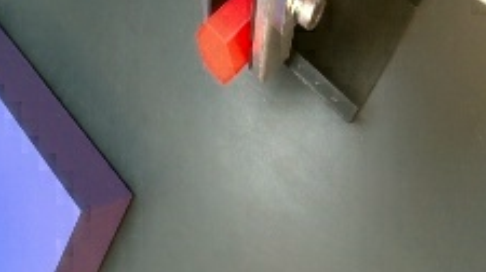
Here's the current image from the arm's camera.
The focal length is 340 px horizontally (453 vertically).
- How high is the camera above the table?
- 20.7 centimetres
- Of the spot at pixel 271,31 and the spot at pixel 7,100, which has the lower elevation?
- the spot at pixel 7,100
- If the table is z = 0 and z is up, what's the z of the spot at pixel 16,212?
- 5.4 centimetres
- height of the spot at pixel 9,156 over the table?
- 5.4 centimetres
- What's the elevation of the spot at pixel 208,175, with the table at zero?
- 0.0 centimetres
